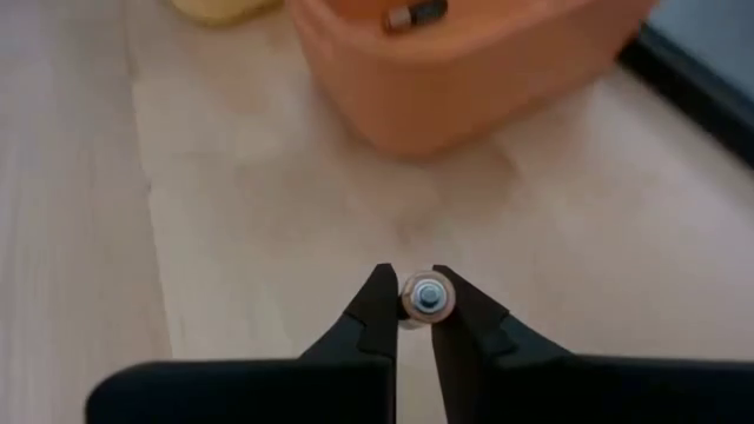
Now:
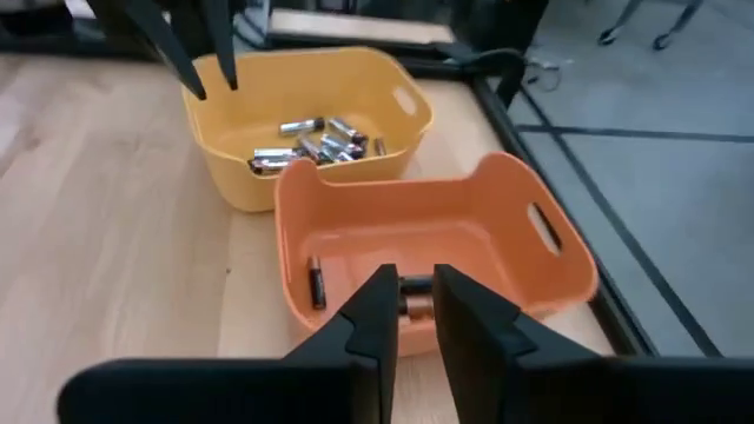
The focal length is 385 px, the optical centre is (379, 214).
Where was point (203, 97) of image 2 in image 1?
moved
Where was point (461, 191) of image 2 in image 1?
out of view
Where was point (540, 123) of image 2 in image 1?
out of view
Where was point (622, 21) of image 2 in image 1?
out of view
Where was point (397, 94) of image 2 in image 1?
out of view
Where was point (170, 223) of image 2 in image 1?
[49, 137]
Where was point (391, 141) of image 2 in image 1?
out of view
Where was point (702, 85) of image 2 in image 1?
out of view
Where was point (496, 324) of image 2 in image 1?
on the gripper
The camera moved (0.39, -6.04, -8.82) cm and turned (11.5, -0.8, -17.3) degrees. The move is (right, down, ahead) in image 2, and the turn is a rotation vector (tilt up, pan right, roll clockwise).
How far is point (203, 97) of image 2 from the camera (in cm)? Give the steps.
In image 1: it moved, so can't triangulate
Depth by eye ≈ 22.2 cm
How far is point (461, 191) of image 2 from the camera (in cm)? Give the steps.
In image 1: out of view, so can't triangulate
Depth by eye ≈ 34.3 cm
